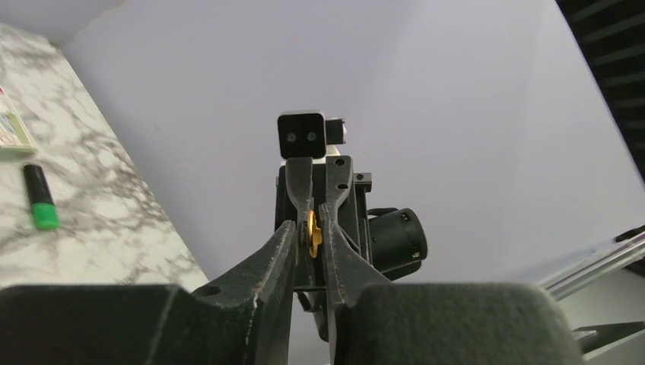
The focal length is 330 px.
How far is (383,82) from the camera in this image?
2.343 feet

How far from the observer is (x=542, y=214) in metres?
0.731

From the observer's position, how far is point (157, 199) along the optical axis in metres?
0.763

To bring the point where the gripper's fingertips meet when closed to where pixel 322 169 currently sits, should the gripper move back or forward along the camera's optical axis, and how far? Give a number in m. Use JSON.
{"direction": "forward", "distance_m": 0.112}

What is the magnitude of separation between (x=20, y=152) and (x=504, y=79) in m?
0.856

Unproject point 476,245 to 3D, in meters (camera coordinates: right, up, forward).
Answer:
(0.344, -0.137, 0.749)

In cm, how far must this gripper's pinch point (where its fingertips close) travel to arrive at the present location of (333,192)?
8.7

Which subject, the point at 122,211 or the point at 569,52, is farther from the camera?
the point at 569,52

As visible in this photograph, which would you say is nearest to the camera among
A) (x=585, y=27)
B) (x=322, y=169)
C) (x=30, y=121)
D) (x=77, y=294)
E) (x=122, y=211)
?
(x=77, y=294)

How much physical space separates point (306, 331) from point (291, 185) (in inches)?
26.06

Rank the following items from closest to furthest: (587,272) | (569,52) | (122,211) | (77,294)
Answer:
1. (77,294)
2. (122,211)
3. (569,52)
4. (587,272)

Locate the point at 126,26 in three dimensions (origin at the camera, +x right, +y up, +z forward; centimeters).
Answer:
(-44.2, 35.3, 72.3)

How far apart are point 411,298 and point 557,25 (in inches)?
33.71

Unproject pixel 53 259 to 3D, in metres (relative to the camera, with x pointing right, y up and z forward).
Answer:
(-0.365, -0.099, 0.437)

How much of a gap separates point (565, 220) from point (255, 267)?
84.8cm

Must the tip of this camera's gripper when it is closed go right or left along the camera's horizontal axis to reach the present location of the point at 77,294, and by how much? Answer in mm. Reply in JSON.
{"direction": "left", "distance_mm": 18}

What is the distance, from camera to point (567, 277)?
2.396 feet

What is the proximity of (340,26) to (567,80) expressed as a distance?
0.491 m

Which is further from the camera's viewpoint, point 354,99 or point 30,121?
point 354,99

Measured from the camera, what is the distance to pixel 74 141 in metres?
0.589

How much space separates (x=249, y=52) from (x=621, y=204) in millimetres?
885

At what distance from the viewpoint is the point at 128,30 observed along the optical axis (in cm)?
72.4

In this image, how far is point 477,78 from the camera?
2.291 feet

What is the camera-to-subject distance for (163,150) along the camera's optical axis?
755 millimetres

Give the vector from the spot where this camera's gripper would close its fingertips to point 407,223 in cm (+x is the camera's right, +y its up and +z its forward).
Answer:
(8.7, -1.8, 17.5)

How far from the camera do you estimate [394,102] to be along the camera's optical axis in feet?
2.356

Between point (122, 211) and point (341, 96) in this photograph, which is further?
point (341, 96)
